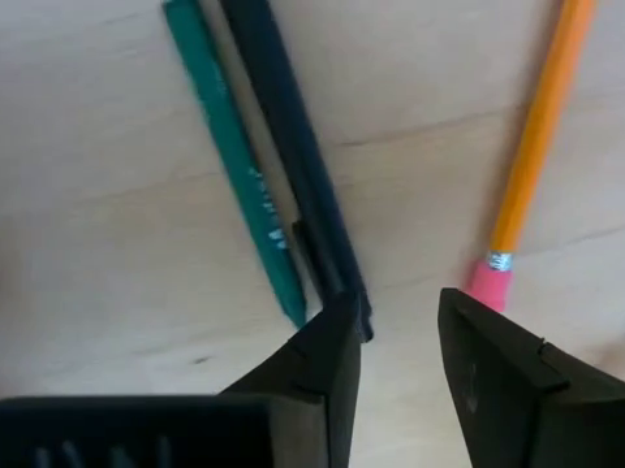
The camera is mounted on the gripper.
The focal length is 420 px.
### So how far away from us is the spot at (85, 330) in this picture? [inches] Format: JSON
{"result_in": 4.8}

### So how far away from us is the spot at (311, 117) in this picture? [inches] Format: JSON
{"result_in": 4.0}

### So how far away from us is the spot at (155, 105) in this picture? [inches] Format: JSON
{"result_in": 3.9}

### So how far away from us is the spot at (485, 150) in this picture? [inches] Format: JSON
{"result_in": 4.3}

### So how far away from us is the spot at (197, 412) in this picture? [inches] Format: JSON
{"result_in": 1.4}

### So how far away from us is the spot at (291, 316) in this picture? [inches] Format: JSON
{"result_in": 4.8}

